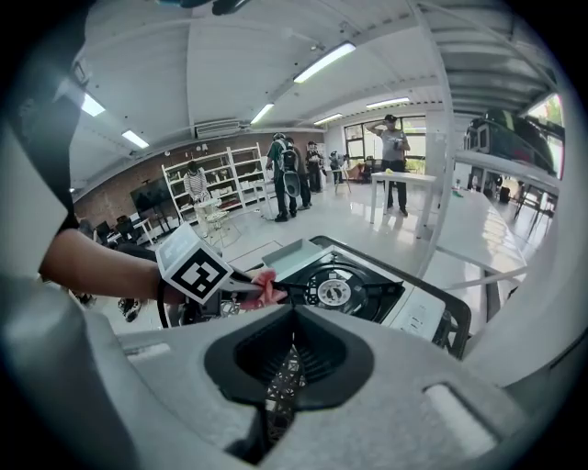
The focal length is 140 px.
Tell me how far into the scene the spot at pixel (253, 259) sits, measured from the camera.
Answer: about 5.7 feet
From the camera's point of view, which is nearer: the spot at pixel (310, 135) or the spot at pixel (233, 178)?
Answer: the spot at pixel (233, 178)
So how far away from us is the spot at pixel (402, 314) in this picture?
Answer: about 0.6 feet
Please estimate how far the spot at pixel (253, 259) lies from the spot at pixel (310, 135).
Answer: about 18.5 feet
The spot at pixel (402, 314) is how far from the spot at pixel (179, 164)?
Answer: about 16.1 feet
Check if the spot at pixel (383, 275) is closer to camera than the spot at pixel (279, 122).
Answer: yep
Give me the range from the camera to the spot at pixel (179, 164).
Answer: about 9.6 feet
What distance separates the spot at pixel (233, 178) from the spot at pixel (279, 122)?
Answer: about 8.9 feet
